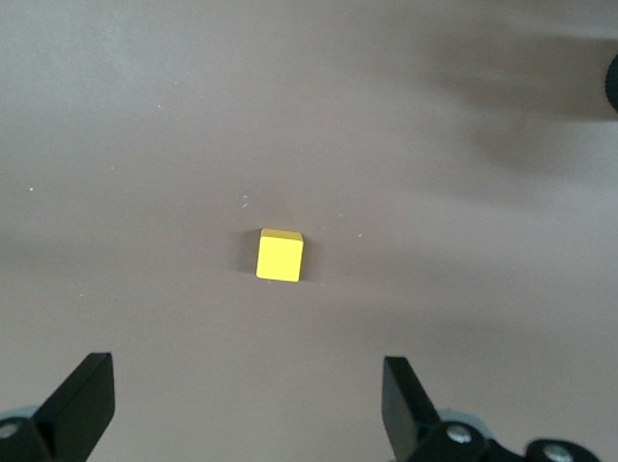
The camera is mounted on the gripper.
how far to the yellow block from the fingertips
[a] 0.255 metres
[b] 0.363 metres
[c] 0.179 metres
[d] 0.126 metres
[b] 0.363 metres

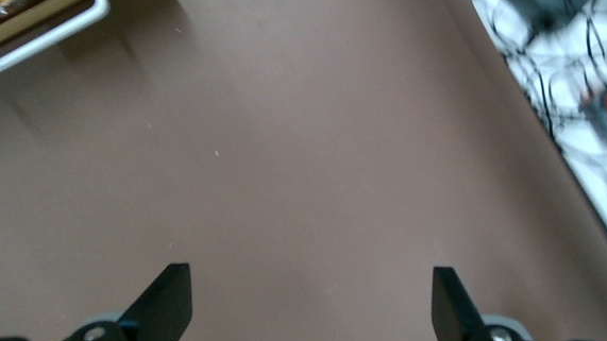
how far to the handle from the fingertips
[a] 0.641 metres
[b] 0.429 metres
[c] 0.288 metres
[b] 0.429 metres

